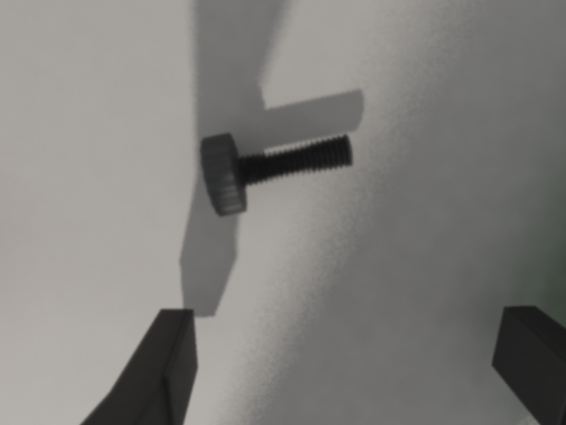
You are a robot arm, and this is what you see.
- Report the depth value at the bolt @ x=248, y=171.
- 0.086 m
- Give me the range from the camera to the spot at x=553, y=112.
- 0.095 m
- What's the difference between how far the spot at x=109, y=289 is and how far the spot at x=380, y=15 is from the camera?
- 0.020 m
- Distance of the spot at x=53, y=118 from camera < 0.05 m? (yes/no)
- no
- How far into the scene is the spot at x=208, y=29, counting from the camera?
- 0.087 m
